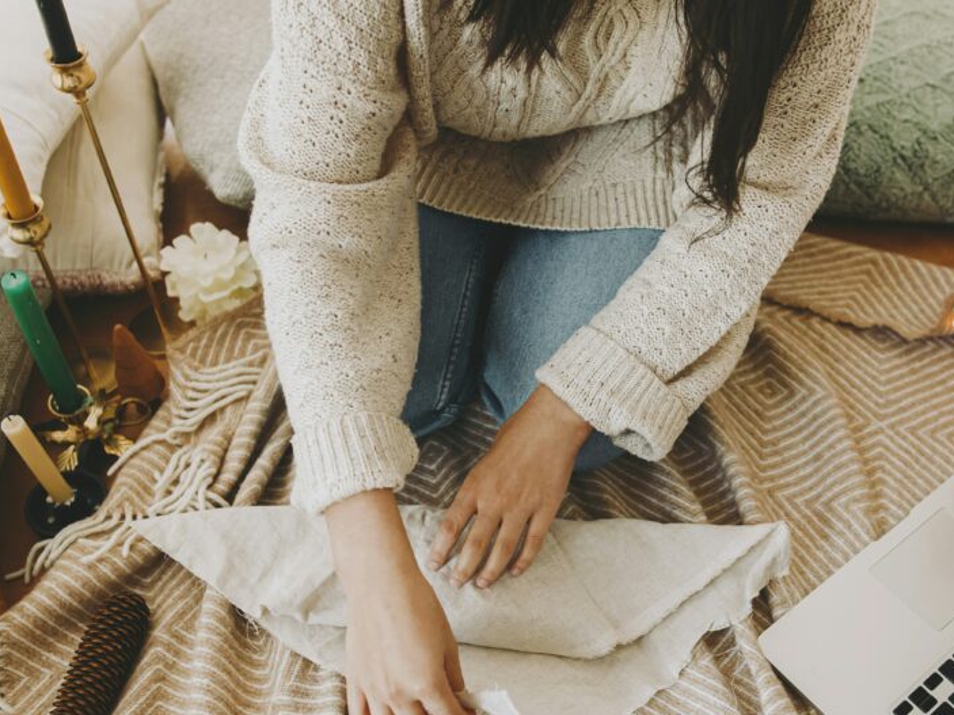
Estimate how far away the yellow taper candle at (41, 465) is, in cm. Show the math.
Edges: (7, 416), (68, 504)
Actual size ≈ 10.3 cm
Size in pixels = √((68 - 7)² + (504 - 416)²) = 107 px
Focal length ≈ 880 px
Depth = focal length · actual size / size in pixels = 880 · 10.3 / 107 = 84.7 cm
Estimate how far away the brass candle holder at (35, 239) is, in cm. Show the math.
Edges: (23, 196), (100, 387)
Actual size ≈ 19.1 cm
Size in pixels = √((100 - 23)² + (387 - 196)²) = 206 px
Depth = focal length · actual size / size in pixels = 880 · 19.1 / 206 = 81.6 cm
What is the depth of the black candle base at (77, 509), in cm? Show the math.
Edges: (27, 521), (103, 479)
Actual size ≈ 8.9 cm
Size in pixels = √((103 - 27)² + (521 - 479)²) = 87 px
Depth = focal length · actual size / size in pixels = 880 · 8.9 / 87 = 90.0 cm
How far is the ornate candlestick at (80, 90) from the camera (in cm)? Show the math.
Edges: (51, 63), (169, 342)
Actual size ≈ 27.0 cm
Size in pixels = √((169 - 51)² + (342 - 63)²) = 303 px
Depth = focal length · actual size / size in pixels = 880 · 27.0 / 303 = 78.4 cm
